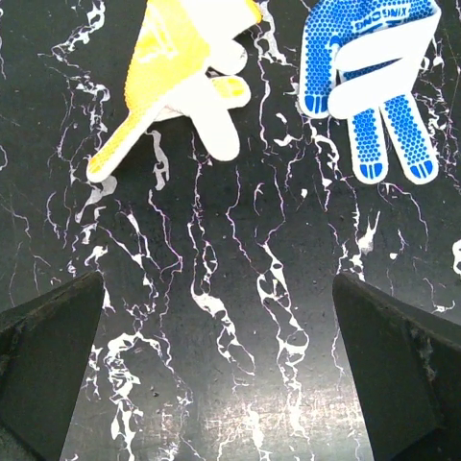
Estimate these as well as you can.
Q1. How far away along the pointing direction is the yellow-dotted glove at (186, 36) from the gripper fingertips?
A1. 233 mm

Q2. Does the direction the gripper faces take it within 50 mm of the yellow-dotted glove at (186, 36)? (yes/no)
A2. yes

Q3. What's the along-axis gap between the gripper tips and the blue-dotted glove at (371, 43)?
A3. 235 mm

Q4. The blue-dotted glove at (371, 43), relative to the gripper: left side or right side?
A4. right

